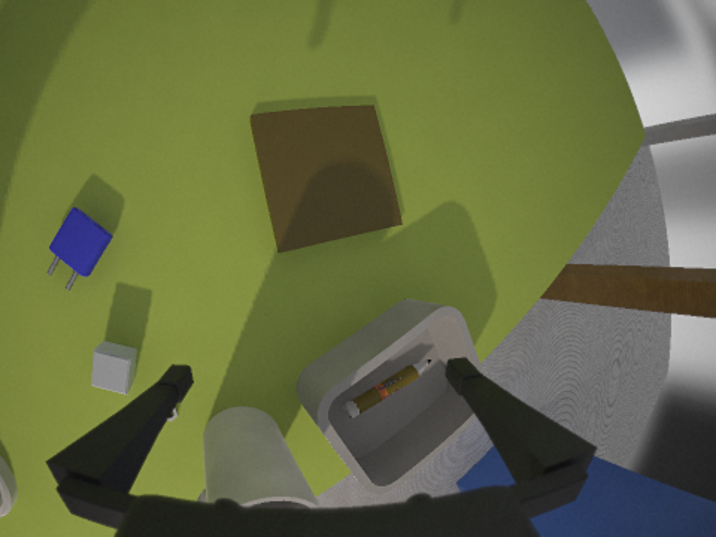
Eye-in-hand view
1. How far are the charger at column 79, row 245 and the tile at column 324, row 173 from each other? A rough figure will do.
19cm
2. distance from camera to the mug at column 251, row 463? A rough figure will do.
16cm
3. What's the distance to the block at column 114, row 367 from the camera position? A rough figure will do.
17cm
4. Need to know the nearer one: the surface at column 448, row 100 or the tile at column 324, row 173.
the tile at column 324, row 173
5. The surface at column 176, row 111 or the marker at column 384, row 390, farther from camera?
the marker at column 384, row 390
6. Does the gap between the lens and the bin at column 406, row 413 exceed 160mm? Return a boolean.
true
